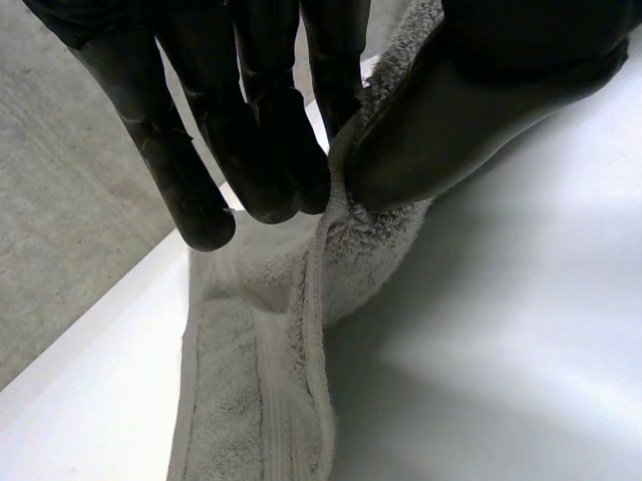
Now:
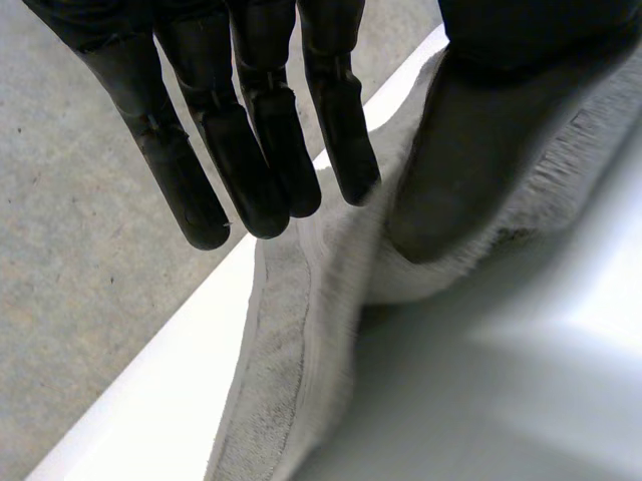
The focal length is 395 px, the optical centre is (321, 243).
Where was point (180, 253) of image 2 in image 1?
[75, 272]
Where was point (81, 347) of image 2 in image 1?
out of view
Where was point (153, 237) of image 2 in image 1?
[47, 257]
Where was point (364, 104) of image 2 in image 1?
hidden
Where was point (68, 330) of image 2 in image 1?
out of view
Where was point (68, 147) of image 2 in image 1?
out of view
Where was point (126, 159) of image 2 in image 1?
[21, 178]
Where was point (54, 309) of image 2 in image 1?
out of view
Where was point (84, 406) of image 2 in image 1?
out of view
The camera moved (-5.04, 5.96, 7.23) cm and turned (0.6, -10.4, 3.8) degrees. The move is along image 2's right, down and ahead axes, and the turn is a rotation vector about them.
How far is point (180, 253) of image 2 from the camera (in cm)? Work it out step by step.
Same point in image 1: (75, 272)
Lens distortion: small
Without the rotation = (75, 272) rotated by (-0.6, 10.4, -3.8) degrees = (167, 286)
Shift in y = 286 - 253 = 33 px
Pixels from centre = 286 - 243 = 43 px
Depth = (focal length * move down - pixels from centre * move ahead) / shift = (395 * 5.96 - 43 * 7.23) / 33 = (2354.2 - 310.89) / 33 = 2043.31 / 33 = 61.9 cm
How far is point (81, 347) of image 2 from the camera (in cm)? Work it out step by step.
Same point in image 1: out of view, so can't triangulate
Depth by eye: about 54.2 cm
